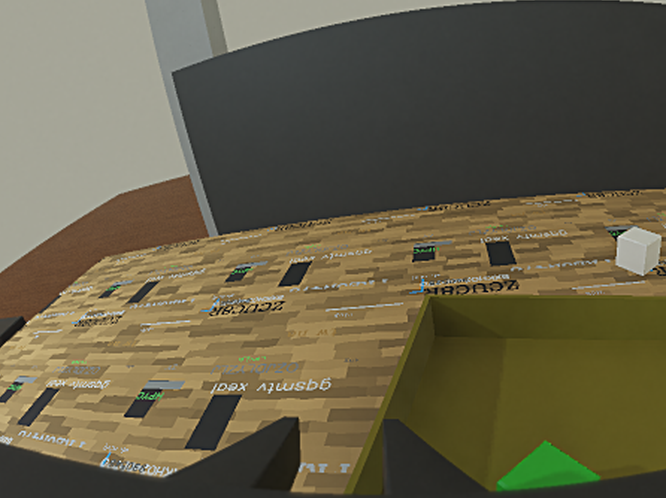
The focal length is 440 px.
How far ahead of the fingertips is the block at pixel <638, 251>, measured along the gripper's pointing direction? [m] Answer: 0.142 metres in the pointing direction.
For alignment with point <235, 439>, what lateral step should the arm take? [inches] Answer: Around 2.4 inches to the left.
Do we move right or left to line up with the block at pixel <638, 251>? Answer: From what I can see, right.
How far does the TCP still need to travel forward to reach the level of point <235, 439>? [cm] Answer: Still 8.1 centimetres.
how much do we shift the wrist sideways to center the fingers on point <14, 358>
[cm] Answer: Roughly 34.9 centimetres to the left.
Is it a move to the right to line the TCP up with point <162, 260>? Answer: No
